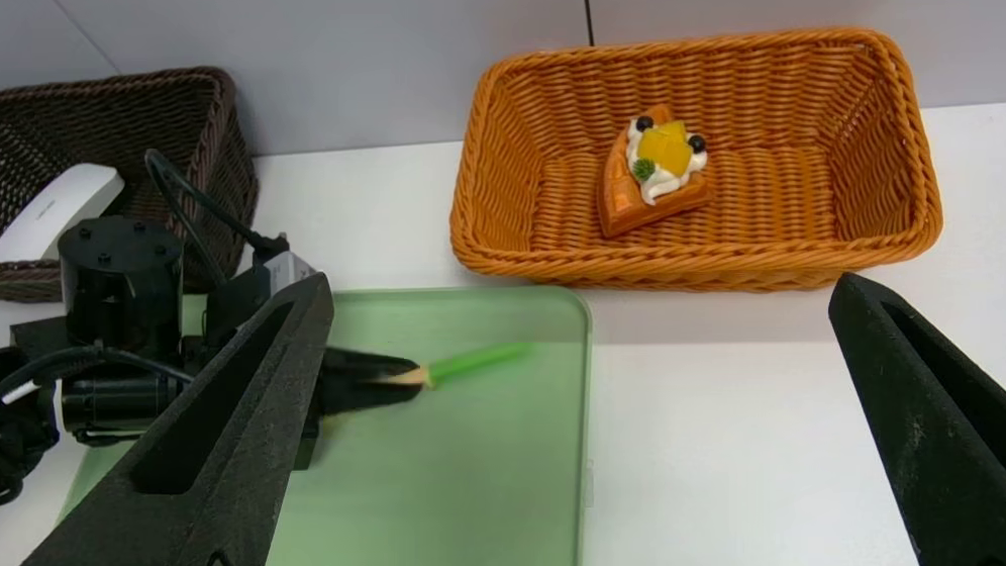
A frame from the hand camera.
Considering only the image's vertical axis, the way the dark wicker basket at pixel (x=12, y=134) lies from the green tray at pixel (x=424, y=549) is up.
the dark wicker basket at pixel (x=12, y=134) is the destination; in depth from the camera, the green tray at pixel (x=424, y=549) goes farther
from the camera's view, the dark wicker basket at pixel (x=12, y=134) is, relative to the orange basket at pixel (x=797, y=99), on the left.
